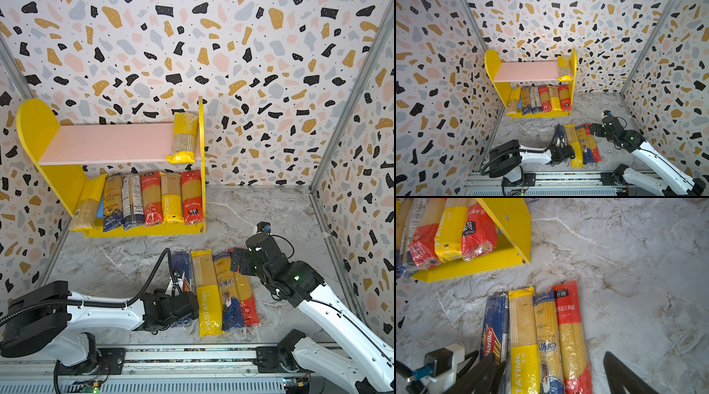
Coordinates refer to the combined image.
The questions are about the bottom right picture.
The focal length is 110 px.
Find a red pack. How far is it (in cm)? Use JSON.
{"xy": [570, 327], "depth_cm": 26.4}
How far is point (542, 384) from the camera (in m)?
0.243
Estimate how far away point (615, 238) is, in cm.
33.0
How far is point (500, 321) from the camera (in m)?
0.319
